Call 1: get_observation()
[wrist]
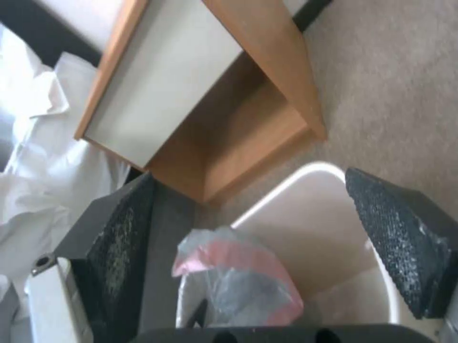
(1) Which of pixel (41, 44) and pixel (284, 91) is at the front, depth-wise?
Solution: pixel (284, 91)
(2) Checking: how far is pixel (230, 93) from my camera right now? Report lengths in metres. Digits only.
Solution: 0.833
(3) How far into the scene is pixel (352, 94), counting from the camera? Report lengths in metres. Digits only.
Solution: 0.548
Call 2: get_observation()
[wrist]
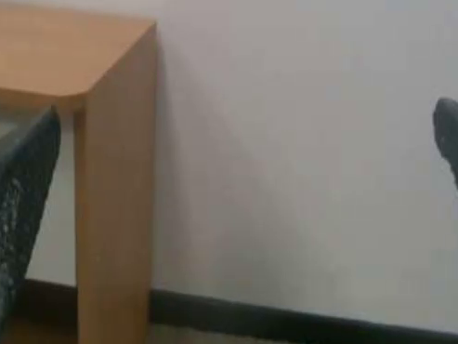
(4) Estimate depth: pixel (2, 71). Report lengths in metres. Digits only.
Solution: 0.441
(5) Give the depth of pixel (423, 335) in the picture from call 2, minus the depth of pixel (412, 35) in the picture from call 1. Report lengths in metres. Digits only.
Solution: 0.401
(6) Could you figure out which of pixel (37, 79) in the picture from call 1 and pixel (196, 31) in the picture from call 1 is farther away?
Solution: pixel (37, 79) in the picture from call 1
